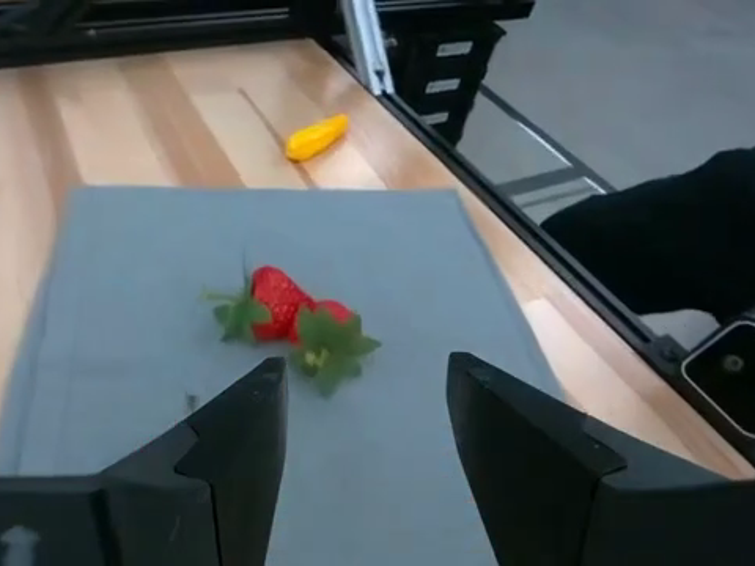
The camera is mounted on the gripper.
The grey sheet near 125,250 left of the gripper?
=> Yes
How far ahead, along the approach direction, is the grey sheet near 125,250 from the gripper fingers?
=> 6.2 inches
